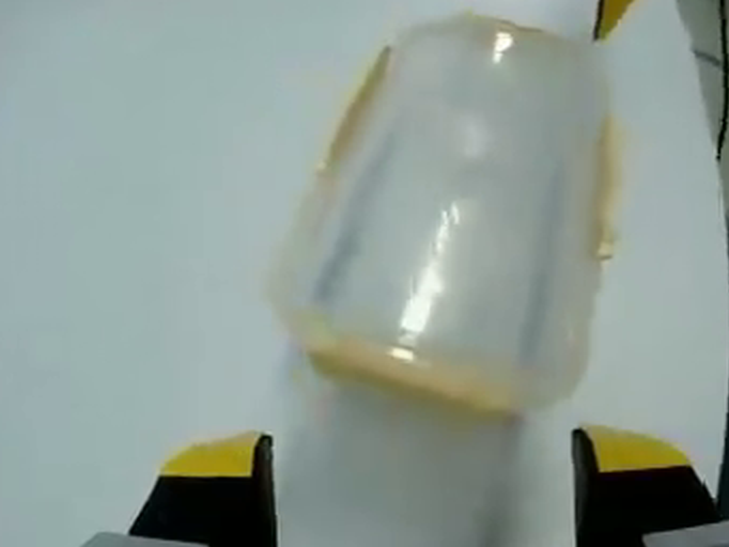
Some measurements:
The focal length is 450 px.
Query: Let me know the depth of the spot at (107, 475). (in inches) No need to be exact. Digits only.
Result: 7
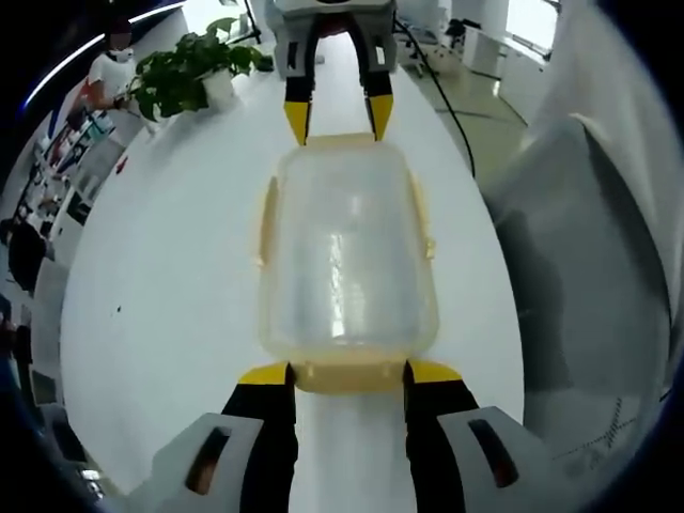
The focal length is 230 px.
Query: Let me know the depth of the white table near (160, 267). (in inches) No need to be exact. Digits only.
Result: 10
